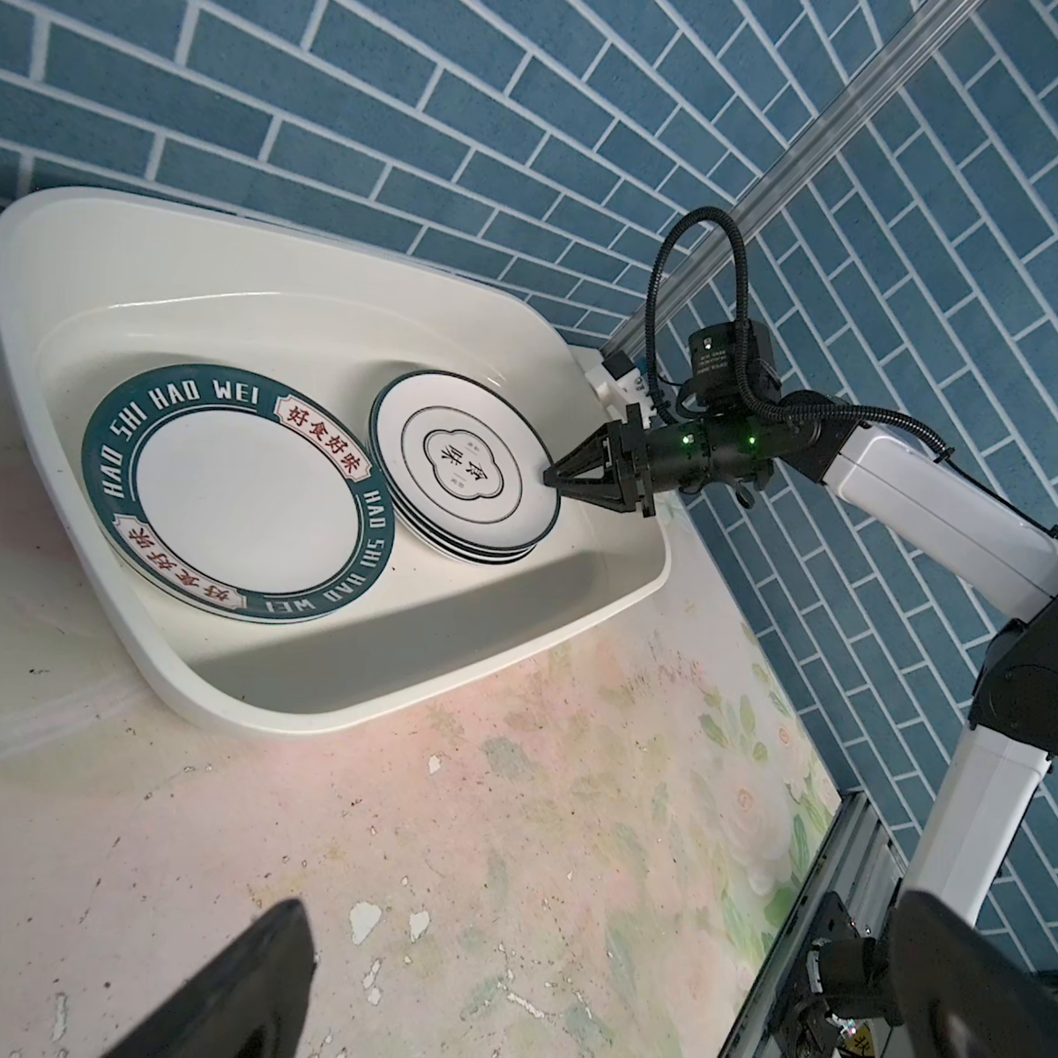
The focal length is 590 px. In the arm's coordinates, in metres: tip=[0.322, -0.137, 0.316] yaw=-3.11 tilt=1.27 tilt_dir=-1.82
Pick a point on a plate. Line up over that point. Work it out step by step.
Plate: at (243, 501)
Spot straight below the gripper: (163, 1027)
Offset right in the image ≈ -0.066 m (measured in the arm's xy plane; from this camera angle, the point appears right of the landing spot)
Offset up in the image ≈ 0.253 m
Image right, in the arm's axes = (cos(yaw), sin(yaw)) = (cos(-3.11), sin(-3.11)) = (-1.000, -0.032)
Image up, in the arm's axes = (-sin(yaw), cos(yaw)) = (0.032, -1.000)
Move = offset right · image right + offset up · image up = -0.066 · (-1.000, -0.032) + 0.253 · (0.032, -1.000) = (0.074, -0.251) m
New position = tip + move = (0.322, -0.137) + (0.074, -0.251) = (0.396, -0.388) m
Length of the move = √(0.074² + (-0.251)²) = 0.262 m
Lined up before moving (within 0.02 m)? 0.262 ≥ 0.02, so no
